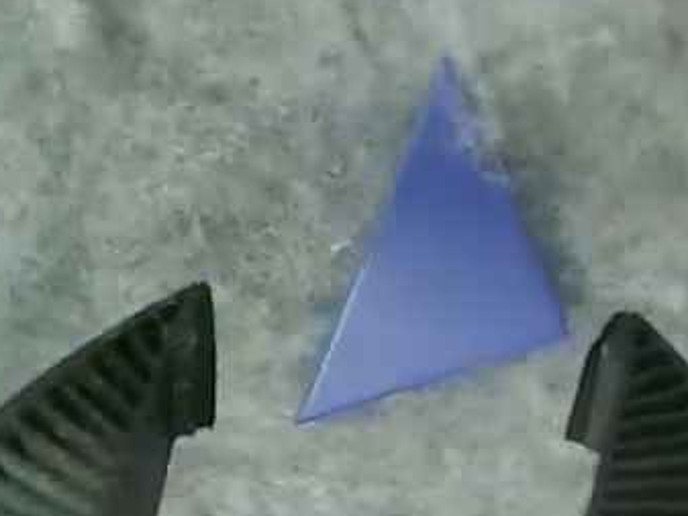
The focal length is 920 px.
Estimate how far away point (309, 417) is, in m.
0.165
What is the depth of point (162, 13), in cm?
15.5
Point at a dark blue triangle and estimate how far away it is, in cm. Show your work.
Location: (439, 264)
Edges: (365, 236), (561, 312)
Size in pixels = √((561 − 365)² + (312 − 236)²) = 210 px
Actual size ≈ 3.4 cm
Distance = focal length × actual size / size in pixels = 920 × 3.4 / 210 = 14.9 cm
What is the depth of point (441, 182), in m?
0.151
